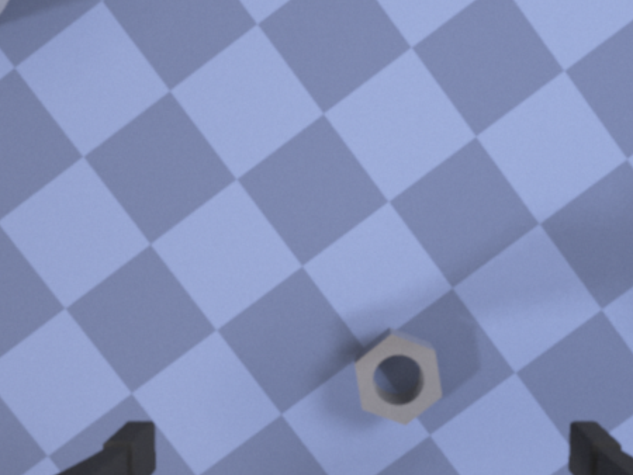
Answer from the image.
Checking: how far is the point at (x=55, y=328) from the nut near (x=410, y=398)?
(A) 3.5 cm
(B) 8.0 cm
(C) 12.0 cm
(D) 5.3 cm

(C)

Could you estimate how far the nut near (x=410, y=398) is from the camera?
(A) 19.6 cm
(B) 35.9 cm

(A)

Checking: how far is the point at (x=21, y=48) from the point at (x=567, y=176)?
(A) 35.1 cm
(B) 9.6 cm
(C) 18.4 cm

(C)

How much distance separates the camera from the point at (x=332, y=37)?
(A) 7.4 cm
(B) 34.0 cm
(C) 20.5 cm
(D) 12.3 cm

(C)

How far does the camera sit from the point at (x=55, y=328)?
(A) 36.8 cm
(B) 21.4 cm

(B)

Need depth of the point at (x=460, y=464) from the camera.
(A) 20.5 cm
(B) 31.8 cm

(A)

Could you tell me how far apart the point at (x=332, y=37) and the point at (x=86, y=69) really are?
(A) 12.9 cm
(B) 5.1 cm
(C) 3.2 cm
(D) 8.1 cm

(D)

